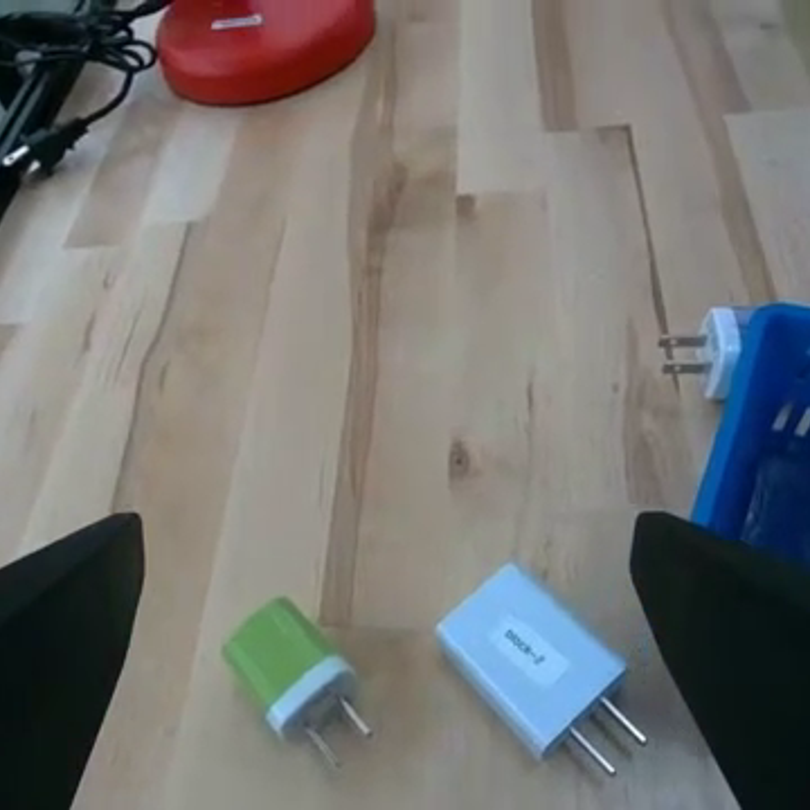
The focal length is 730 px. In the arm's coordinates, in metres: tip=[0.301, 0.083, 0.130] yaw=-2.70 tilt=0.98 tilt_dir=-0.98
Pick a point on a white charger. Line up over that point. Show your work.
White charger: at (536, 664)
Where the gripper would land: (463, 740)
Error right in the picture ≈ 0.025 m
Error up in the picture ≈ 0.015 m
Picture right, in the arm's axes = (cos(yaw), sin(yaw)) = (cos(-2.70), sin(-2.70)) = (-0.904, -0.427)
Picture up, in the arm's axes = (-sin(yaw), cos(yaw)) = (0.427, -0.904)
Move = error right × picture right + error up × picture up = 0.025 × (-0.904, -0.427) + 0.015 × (0.427, -0.904) = (-0.016, -0.024) m
Goal = tip + move = (0.301, 0.083) + (-0.016, -0.024) = (0.285, 0.059) m
Distance to move = √((-0.016)² + (-0.024)²) = 0.029 m
Already lined up (within 0.02 m)? 0.029 ≥ 0.02, so no
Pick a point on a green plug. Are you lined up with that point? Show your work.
Green plug: at (291, 671)
Where the gripper would land: (463, 740)
Error right in the picture ≈ -0.049 m
Error up in the picture ≈ 0.016 m
Picture right, in the arm's axes = (cos(yaw), sin(yaw)) = (cos(-2.70), sin(-2.70)) = (-0.904, -0.427)
Picture up, in the arm's axes = (-sin(yaw), cos(yaw)) = (0.427, -0.904)
Move = error right × picture right + error up × picture up = -0.049 × (-0.904, -0.427) + 0.016 × (0.427, -0.904) = (0.051, 0.006) m
Goal = tip + move = (0.301, 0.083) + (0.051, 0.006) = (0.352, 0.089) m
Distance to move = √(0.051² + 0.006²) = 0.051 m
Lined up (within 0.02 m)? 0.051 ≥ 0.02, so no
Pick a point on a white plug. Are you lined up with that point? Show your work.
White plug: at (716, 345)
Where the gripper would land: (463, 740)
Error right in the picture ≈ 0.106 m
Error up in the picture ≈ 0.121 m
Picture right, in the arm's axes = (cos(yaw), sin(yaw)) = (cos(-2.70), sin(-2.70)) = (-0.904, -0.427)
Picture up, in the arm's axes = (-sin(yaw), cos(yaw)) = (0.427, -0.904)
Move = error right × picture right + error up × picture up = 0.106 × (-0.904, -0.427) + 0.121 × (0.427, -0.904) = (-0.044, -0.155) m
Goal = tip + move = (0.301, 0.083) + (-0.044, -0.155) = (0.257, -0.072) m
Distance to move = √((-0.044)² + (-0.155)²) = 0.161 m
Lined up (within 0.02 m)? 0.161 ≥ 0.02, so no
